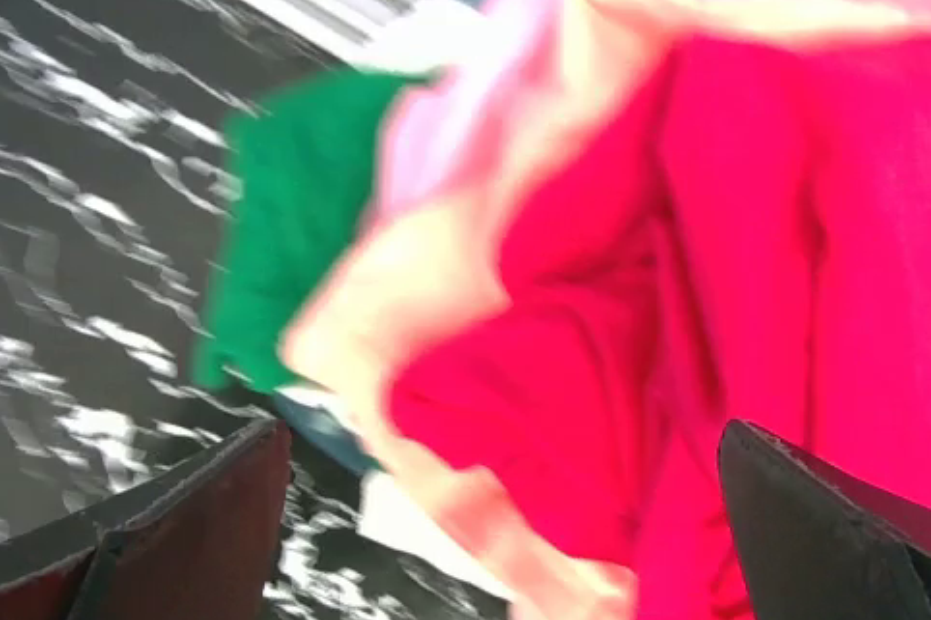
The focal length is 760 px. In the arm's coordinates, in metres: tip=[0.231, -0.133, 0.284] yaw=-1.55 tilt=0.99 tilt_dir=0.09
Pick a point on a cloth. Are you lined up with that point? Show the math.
Cloth: at (792, 257)
Going straight down, the gripper lands at: (541, 436)
Gap right in the image ≈ 0.078 m
Gap up in the image ≈ 0.051 m
Image right, in the arm's axes = (cos(yaw), sin(yaw)) = (cos(-1.55), sin(-1.55)) = (0.021, -1.000)
Image up, in the arm's axes = (-sin(yaw), cos(yaw)) = (1.000, 0.021)
Move = gap right · image right + gap up · image up = 0.078 · (0.021, -1.000) + 0.051 · (1.000, 0.021) = (0.053, -0.077) m
Target = tip + move = (0.231, -0.133) + (0.053, -0.077) = (0.284, -0.210) m
Distance to move = √(0.053² + (-0.077)²) = 0.093 m
Lined up (within 0.02 m)? 0.093 ≥ 0.02, so no
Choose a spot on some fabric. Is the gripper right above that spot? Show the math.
Fabric: at (302, 151)
Going straight down, the gripper lands at: (541, 436)
Gap right in the image ≈ -0.107 m
Gap up in the image ≈ 0.125 m
Image right, in the arm's axes = (cos(yaw), sin(yaw)) = (cos(-1.55), sin(-1.55)) = (0.021, -1.000)
Image up, in the arm's axes = (-sin(yaw), cos(yaw)) = (1.000, 0.021)
Move = gap right · image right + gap up · image up = -0.107 · (0.021, -1.000) + 0.125 · (1.000, 0.021) = (0.123, 0.110) m
Target = tip + move = (0.231, -0.133) + (0.123, 0.110) = (0.354, -0.023) m
Distance to move = √(0.123² + 0.110²) = 0.165 m
Lined up (within 0.02 m)? 0.165 ≥ 0.02, so no
